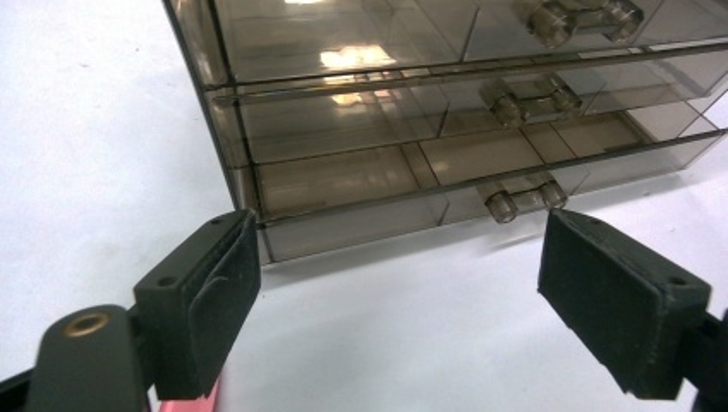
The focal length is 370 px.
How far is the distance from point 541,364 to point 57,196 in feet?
0.691

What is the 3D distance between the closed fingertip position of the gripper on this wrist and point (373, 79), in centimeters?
4.8

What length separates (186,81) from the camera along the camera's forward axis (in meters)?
0.210

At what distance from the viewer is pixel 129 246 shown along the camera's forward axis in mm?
151

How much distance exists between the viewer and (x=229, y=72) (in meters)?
0.100

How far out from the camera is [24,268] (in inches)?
5.56

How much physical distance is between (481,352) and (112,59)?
0.815 feet

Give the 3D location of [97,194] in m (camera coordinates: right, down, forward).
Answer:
(-0.117, -0.005, 0.163)

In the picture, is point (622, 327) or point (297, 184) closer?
point (622, 327)

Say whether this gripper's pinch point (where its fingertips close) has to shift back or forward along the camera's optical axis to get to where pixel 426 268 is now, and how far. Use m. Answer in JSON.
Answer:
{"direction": "forward", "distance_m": 0.044}

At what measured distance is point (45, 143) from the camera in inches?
6.92

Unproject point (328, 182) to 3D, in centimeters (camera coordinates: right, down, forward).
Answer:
(-1.7, -1.1, 17.5)

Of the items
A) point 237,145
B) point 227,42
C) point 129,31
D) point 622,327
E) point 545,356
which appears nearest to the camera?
point 622,327

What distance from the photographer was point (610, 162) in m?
0.177

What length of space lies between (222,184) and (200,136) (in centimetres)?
3.4

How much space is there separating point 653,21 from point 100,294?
0.225 meters

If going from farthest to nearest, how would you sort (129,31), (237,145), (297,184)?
(129,31) → (297,184) → (237,145)

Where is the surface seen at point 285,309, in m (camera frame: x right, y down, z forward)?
(-0.030, 0.039, 0.142)

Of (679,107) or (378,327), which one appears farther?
(679,107)

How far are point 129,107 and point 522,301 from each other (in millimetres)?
214

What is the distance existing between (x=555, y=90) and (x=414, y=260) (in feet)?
0.286

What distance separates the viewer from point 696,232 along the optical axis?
0.182 meters

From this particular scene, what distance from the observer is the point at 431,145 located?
0.636 feet

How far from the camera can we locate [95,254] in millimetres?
147

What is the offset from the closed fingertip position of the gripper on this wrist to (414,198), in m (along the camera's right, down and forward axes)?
(0.011, -0.011, 0.039)

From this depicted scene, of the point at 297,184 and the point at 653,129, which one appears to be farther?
the point at 653,129

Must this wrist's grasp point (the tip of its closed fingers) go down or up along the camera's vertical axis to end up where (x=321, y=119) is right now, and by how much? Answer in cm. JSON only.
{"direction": "up", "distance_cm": 3.6}
